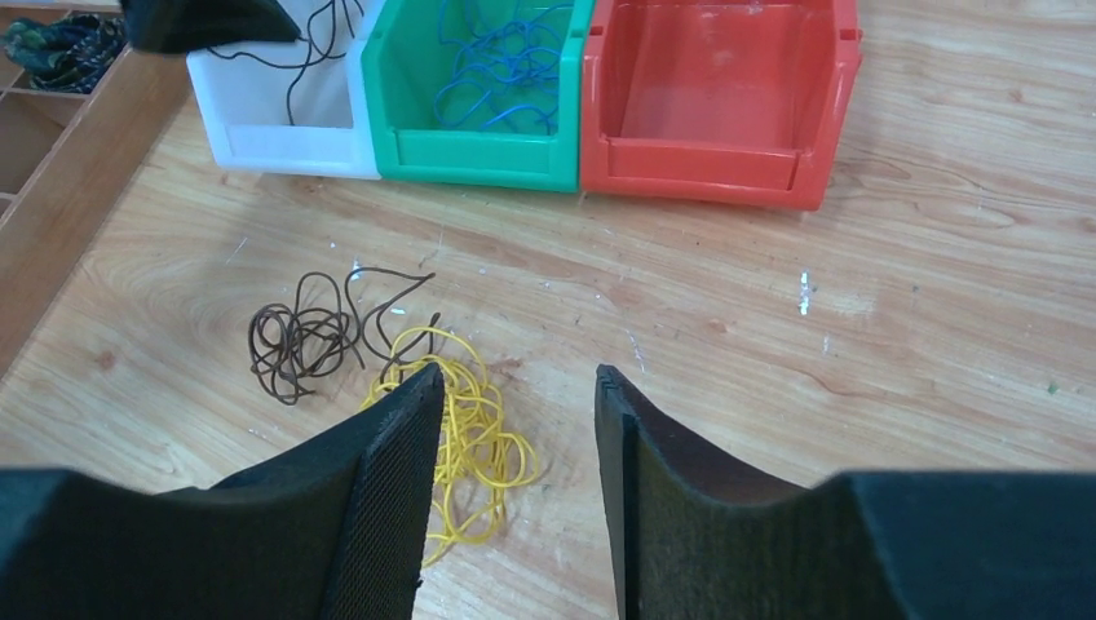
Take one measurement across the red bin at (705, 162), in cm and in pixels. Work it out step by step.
Real span ≈ 11.9 cm
Edge pixels: (582, 100), (846, 105)
Span in the image = √((846 - 582)² + (105 - 100)²) = 264 px
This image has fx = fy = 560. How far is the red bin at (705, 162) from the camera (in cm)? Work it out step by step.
Distance = focal length × real span / span in the image = 560 × 11.9 / 264 = 25.2 cm
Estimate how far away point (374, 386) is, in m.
0.304
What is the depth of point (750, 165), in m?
0.268
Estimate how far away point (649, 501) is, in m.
0.079
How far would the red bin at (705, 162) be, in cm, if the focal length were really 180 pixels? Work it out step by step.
Distance = focal length × real span / span in the image = 180 × 11.9 / 264 = 8.1 cm
